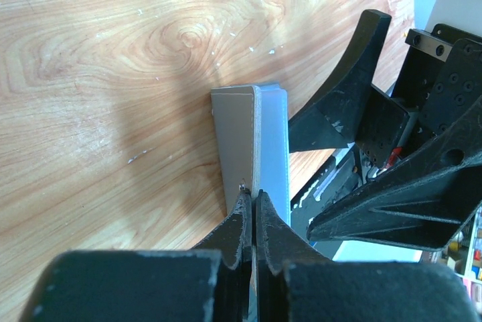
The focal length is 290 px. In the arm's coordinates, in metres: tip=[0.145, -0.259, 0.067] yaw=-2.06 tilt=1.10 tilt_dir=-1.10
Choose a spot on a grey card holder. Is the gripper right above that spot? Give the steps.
Grey card holder: pixel (235, 134)
Where the gripper would land: (185, 185)
Offset right in the picture ≈ 0.014 m
Offset up in the picture ≈ 0.033 m
Picture right, in the arm's axes = (cos(yaw), sin(yaw)) = (cos(-2.06), sin(-2.06)) = (-0.470, -0.883)
Picture up, in the arm's axes = (-sin(yaw), cos(yaw)) = (0.883, -0.470)
Move = offset right · picture right + offset up · picture up = 0.014 · (-0.470, -0.883) + 0.033 · (0.883, -0.470) = (0.023, -0.028) m
Goal = tip + move = (0.145, -0.259) + (0.023, -0.028) = (0.168, -0.287) m
Length of the move = √(0.023² + (-0.028)²) = 0.036 m
Lined up (within 0.02 m)? 0.036 ≥ 0.02, so no
